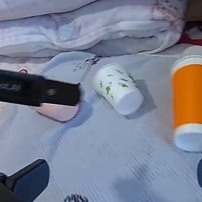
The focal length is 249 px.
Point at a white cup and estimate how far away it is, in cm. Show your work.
Pixel: (119, 87)
Endpoints: (99, 68), (139, 108)
Apparent size = √((139 − 99)² + (108 − 68)²) = 57 px
Real size ≈ 10.2 cm
Depth = focal length × real size / apparent size = 249 × 10.2 / 57 = 44.6 cm
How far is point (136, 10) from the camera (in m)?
0.50
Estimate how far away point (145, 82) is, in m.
0.48
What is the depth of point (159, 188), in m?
0.33
